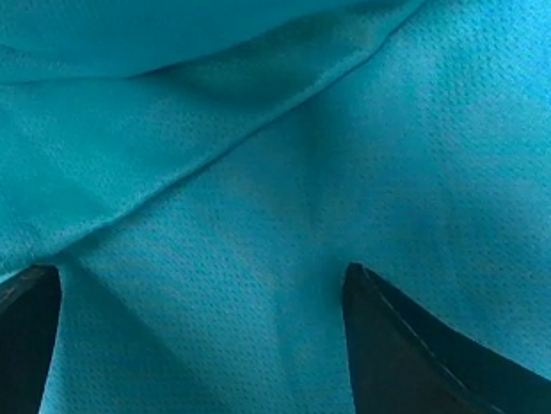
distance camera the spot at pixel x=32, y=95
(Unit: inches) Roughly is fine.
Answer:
Approximately 6 in.
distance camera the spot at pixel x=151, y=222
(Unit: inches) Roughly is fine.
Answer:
Approximately 6 in.
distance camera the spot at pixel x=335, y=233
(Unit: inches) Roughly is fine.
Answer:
Approximately 6 in.
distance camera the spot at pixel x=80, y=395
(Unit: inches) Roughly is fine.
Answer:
Approximately 6 in.
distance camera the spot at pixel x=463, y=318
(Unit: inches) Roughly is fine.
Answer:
Approximately 6 in.
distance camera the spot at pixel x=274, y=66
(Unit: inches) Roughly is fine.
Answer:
Approximately 6 in.
